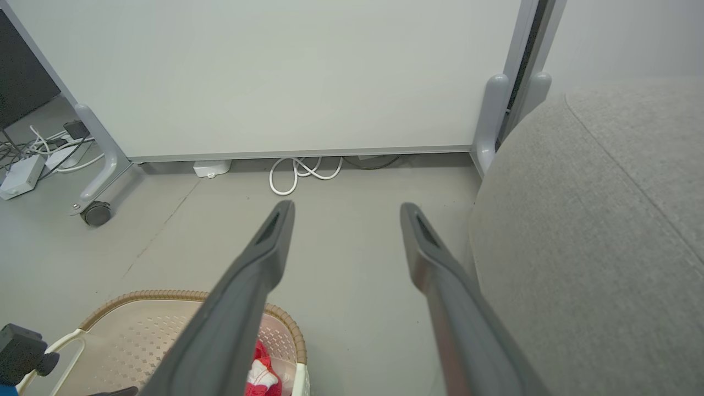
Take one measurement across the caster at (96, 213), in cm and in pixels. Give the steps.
True span ≈ 6.8 cm
Edges: (87, 223), (108, 202)
Apparent span = √((108 − 87)² + (223 − 202)²) = 30 px
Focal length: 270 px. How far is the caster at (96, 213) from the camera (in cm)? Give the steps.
Distance from the camera = focal length × true span / apparent span = 270 × 6.8 / 30 = 61.2 cm
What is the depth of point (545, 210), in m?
0.218
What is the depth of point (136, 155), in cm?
74.0
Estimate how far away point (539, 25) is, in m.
0.457
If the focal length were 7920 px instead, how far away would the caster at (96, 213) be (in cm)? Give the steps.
Distance from the camera = focal length × true span / apparent span = 7920 × 6.8 / 30 = 1795.2 cm
